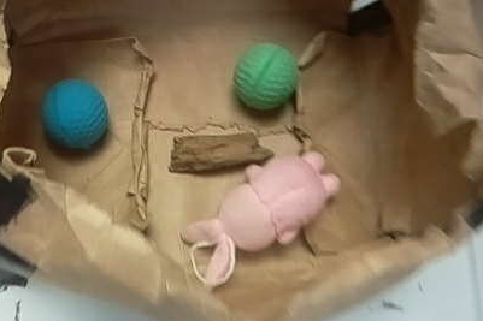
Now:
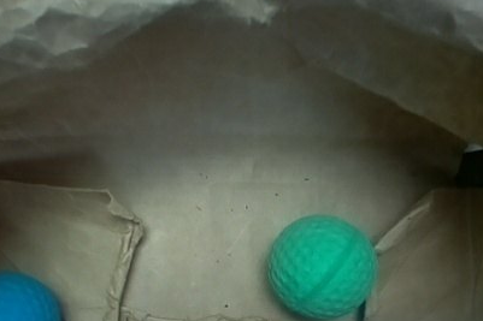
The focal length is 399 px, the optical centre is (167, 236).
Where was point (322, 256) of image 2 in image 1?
[263, 59]
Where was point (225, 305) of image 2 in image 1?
[210, 117]
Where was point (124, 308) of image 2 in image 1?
[145, 119]
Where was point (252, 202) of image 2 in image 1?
[221, 54]
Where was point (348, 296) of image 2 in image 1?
[281, 82]
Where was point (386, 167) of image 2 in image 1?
[303, 29]
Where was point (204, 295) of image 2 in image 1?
[195, 110]
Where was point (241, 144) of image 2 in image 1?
[211, 19]
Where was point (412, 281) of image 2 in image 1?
[326, 94]
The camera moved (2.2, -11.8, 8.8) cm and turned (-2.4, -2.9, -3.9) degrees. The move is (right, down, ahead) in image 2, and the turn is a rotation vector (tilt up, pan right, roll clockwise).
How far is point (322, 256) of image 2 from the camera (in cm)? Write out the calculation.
Match in image 1: (263, 59)
Lens distortion: small
With the camera's turn undone = (263, 59) rotated by (2.4, 2.9, 3.9) degrees = (300, 44)
Disparity in y = 44 - 256 = -212 px
Pixels from centre = 44 - 236 = -192 px
Depth = (focal length × move down - pixels from centre × move ahead) / disparity = (399 × (-11.8) - (-192) × 8.8) / (-212) = (-4708.2 - (-1689.6)) / (-212) = -3018.6 / (-212) = 14.2 cm
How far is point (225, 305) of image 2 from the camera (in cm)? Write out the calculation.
Match in image 1: (210, 117)
Lens distortion: small
With the camera's turn undone = (210, 117) rotated by (2.4, 2.9, 3.9) degrees = (240, 102)
Disparity in y = 102 - 305 = -203 px
Pixels from centre = 102 - 236 = -134 px
Depth = (focal length × move down - pixels from centre × move ahead) / disparity = (399 × (-11.8) - (-134) × 8.8) / (-203) = (-4708.2 - (-1179.2)) / (-203) = -3529 / (-203) = 17.4 cm
